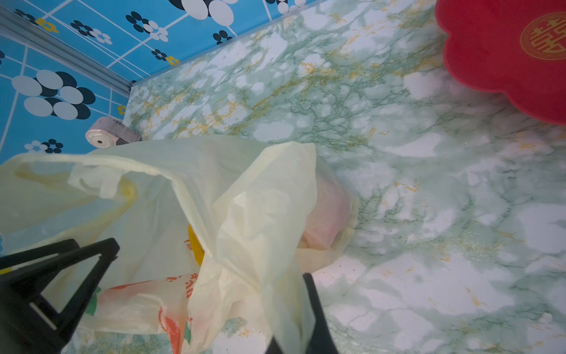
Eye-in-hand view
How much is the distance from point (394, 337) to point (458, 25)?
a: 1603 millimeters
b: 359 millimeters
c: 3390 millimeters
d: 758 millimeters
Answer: b
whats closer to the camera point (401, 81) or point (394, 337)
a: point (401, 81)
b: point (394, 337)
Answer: b
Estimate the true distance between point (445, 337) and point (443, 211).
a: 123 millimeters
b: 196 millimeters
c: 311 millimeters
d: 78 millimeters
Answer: a
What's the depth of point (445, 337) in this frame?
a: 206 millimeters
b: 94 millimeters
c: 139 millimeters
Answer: a
